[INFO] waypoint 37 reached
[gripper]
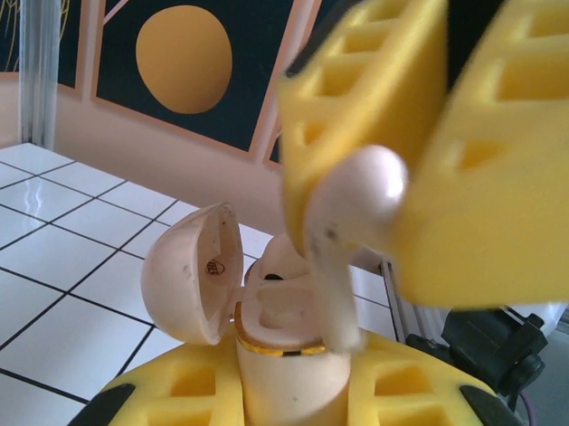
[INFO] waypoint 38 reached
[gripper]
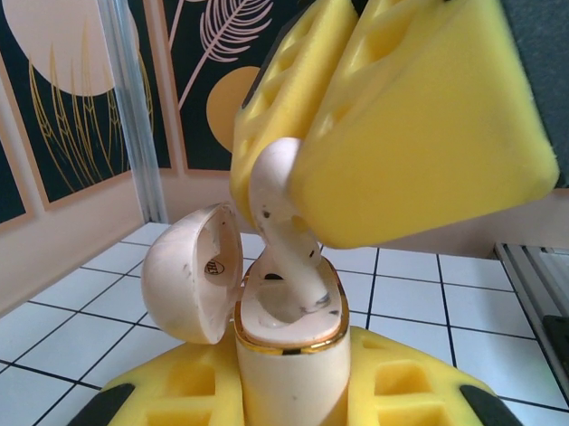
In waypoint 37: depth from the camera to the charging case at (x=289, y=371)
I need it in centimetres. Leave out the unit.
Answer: 5.8
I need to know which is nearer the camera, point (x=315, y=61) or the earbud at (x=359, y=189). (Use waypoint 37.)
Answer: earbud at (x=359, y=189)
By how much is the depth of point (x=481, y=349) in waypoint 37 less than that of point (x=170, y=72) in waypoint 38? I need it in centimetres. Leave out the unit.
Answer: 37.8
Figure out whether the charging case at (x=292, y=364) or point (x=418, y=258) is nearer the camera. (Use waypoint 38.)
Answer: charging case at (x=292, y=364)
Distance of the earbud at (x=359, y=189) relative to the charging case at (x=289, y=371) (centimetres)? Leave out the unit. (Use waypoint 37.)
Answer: 3.3
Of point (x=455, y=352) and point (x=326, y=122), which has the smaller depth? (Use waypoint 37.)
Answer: point (x=326, y=122)
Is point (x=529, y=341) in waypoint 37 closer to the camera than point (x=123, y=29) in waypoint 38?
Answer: Yes.
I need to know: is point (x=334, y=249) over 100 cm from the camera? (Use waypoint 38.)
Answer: No.
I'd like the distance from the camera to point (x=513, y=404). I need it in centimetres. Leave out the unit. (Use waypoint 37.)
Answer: 35.3
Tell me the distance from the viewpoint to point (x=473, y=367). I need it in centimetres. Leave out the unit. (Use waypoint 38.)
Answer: 39.1
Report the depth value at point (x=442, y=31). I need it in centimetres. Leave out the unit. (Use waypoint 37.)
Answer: 7.7
